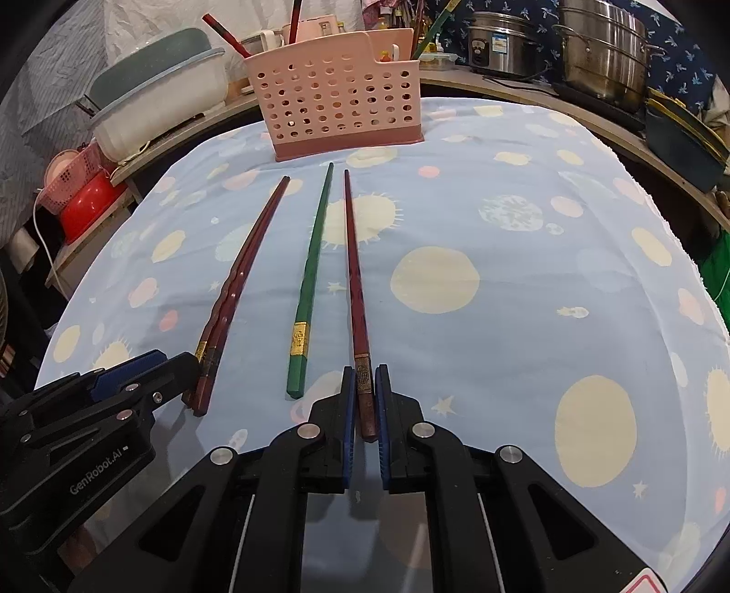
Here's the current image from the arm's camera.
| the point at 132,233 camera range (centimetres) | 28.7 |
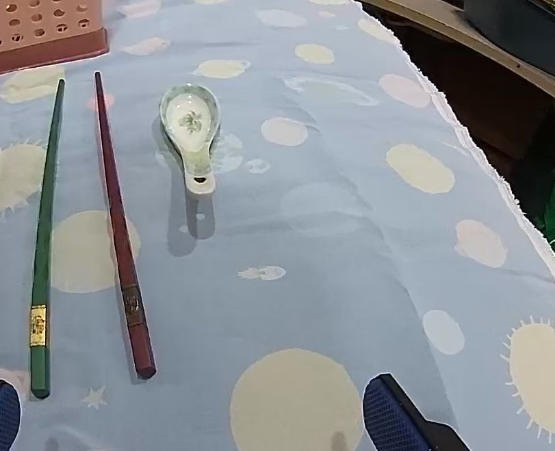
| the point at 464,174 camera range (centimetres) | 27.5 |
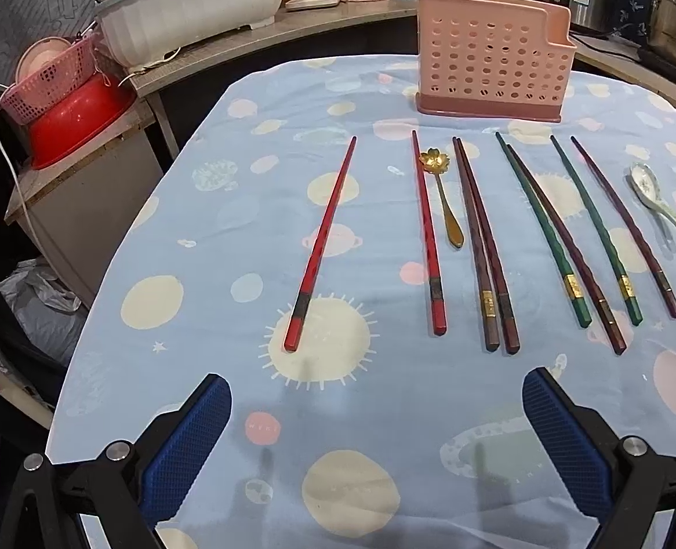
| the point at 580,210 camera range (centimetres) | 25.7 |
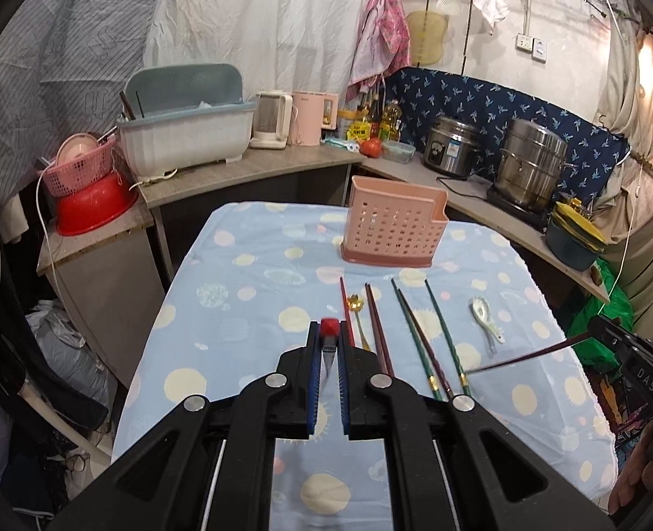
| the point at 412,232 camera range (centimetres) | 46.4 |
